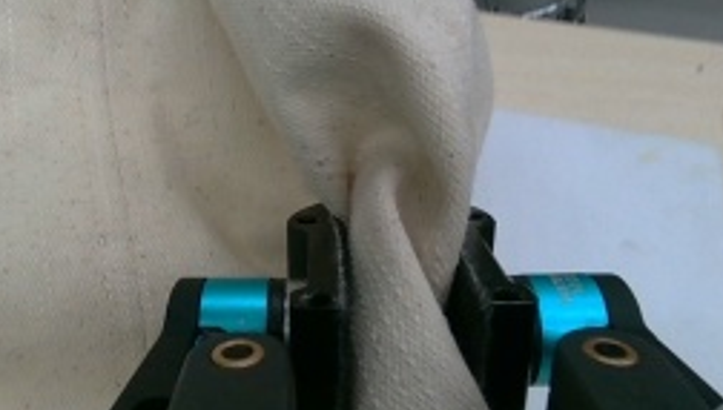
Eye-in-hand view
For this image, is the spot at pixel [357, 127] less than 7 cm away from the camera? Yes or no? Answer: No.
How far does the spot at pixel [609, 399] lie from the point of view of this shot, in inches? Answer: Approx. 2.6 in.
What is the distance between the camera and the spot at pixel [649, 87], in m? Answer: Approx. 0.275 m.
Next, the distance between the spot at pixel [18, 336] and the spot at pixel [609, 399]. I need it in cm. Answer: Approx. 15.7 cm.
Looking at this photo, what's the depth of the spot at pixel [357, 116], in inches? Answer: Approx. 4.3 in.
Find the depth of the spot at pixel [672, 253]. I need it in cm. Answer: Approx. 21.0 cm.
